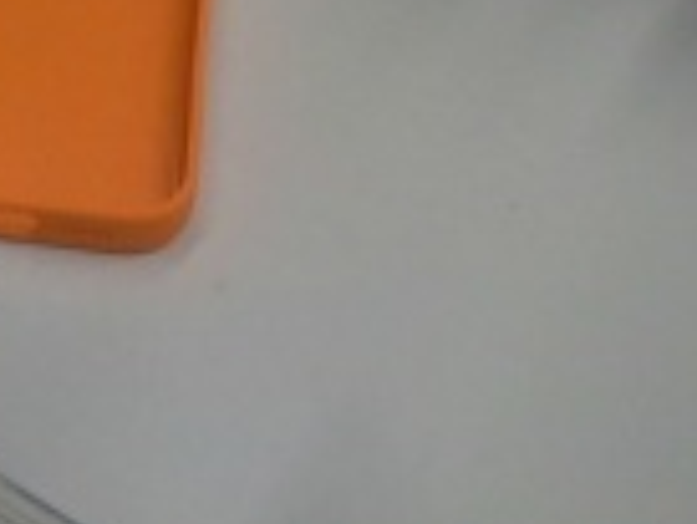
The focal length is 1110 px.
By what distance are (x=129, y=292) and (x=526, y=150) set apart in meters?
0.107

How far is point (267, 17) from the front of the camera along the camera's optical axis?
0.286 meters

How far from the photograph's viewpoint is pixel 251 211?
0.789 feet

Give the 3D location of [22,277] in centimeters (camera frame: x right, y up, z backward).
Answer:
(-6.5, -0.3, -21.3)

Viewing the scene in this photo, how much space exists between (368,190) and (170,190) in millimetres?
45

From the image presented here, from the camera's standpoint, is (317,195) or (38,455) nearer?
(38,455)

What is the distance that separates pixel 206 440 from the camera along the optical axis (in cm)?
20.0

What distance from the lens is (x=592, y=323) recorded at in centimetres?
24.4

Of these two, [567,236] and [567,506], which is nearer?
[567,506]

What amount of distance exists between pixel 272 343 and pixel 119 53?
88 millimetres

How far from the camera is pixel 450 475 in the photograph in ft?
0.684

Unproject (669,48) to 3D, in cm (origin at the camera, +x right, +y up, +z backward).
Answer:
(8.1, 5.5, -31.6)

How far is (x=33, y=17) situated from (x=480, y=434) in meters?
0.144

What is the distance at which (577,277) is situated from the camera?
25.1 cm

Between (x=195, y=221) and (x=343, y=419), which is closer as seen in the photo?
(x=343, y=419)

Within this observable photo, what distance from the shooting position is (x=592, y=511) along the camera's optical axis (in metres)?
0.212

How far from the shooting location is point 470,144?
0.272m

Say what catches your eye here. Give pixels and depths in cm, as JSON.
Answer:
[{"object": "orange case", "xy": [48, 22], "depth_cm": 26.2}]
